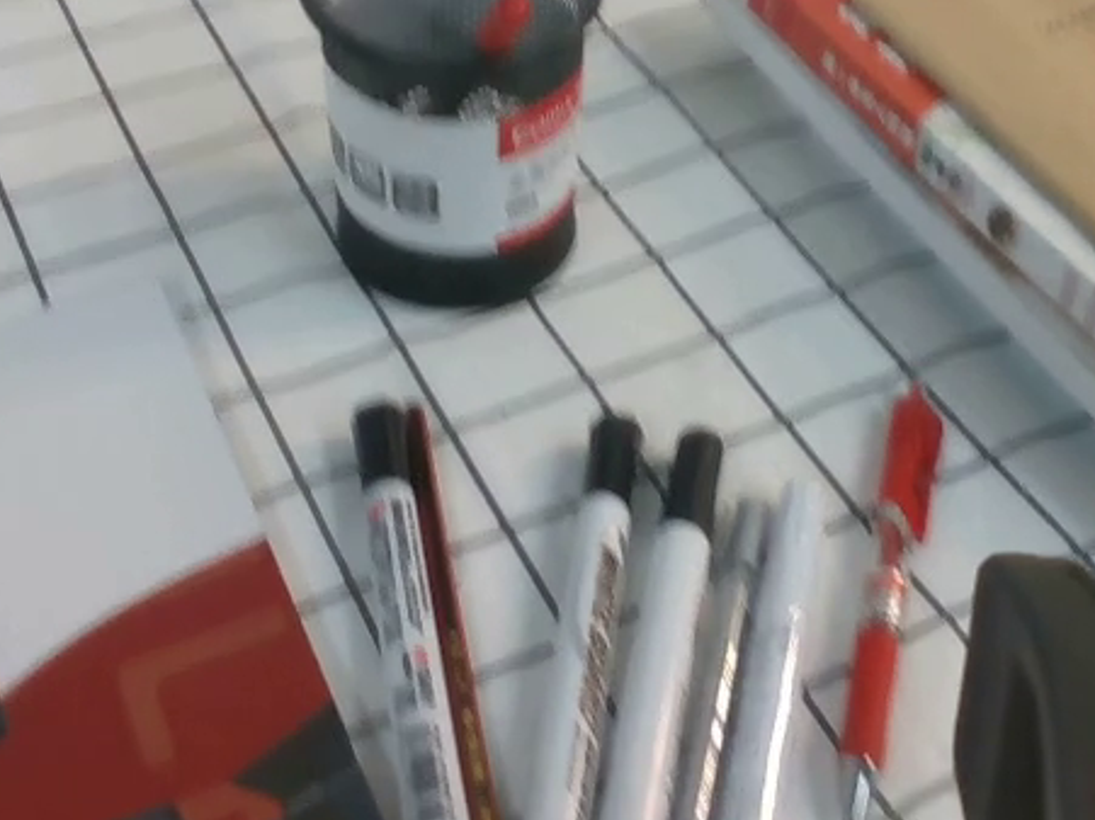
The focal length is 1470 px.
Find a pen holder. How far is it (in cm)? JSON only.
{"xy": [450, 3], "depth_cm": 48.6}
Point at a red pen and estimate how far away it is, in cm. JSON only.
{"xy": [914, 445], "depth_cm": 43.8}
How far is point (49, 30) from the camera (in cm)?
57.6
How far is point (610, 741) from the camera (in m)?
0.369
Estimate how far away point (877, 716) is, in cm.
37.5
